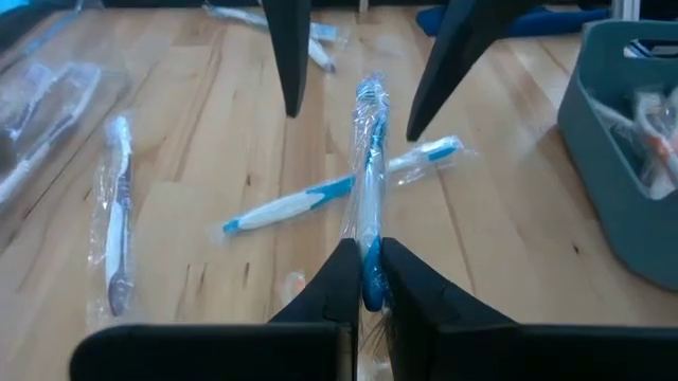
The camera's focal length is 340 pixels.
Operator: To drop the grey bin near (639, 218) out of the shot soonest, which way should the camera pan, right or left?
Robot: left
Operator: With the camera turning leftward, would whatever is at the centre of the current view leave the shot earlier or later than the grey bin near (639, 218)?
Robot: later
